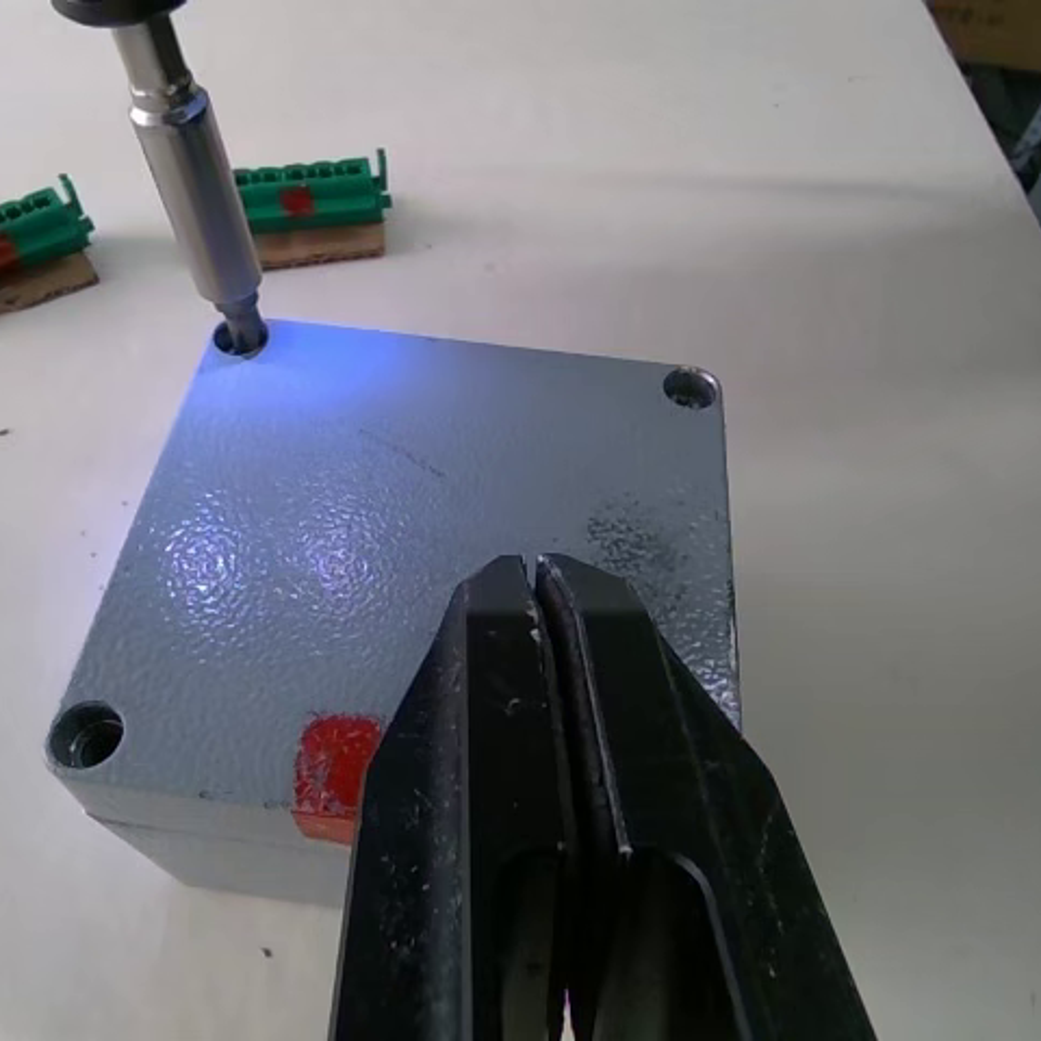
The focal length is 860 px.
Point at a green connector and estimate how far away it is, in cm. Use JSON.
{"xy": [322, 194], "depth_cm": 21.4}
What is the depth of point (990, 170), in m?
0.25
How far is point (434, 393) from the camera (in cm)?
12.7
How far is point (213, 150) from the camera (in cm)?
10.4
